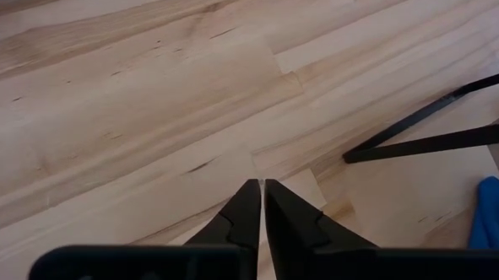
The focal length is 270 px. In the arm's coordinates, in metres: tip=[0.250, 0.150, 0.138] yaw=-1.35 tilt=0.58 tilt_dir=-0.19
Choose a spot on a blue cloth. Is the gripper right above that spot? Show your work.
Blue cloth: pixel (487, 234)
Going straight down, the gripper lands at: (208, 195)
Gap right in the image ≈ 0.319 m
Gap up in the image ≈ -0.044 m
Image right, in the arm's axes = (cos(yaw), sin(yaw)) = (cos(-1.35), sin(-1.35)) = (0.219, -0.976)
Image up, in the arm's axes = (-sin(yaw), cos(yaw)) = (0.976, 0.219)
Move = gap right * image right + gap up * image up = 0.319 * (0.219, -0.976) + (-0.044) * (0.976, 0.219) = (0.027, -0.321) m
Goal = tip + move = (0.250, 0.150) + (0.027, -0.321) = (0.277, -0.171) m
Distance to move = sqrt(0.027^2 + (-0.321)^2) = 0.322 m
Lined up (within 0.02 m)? 0.322 >= 0.02, so no
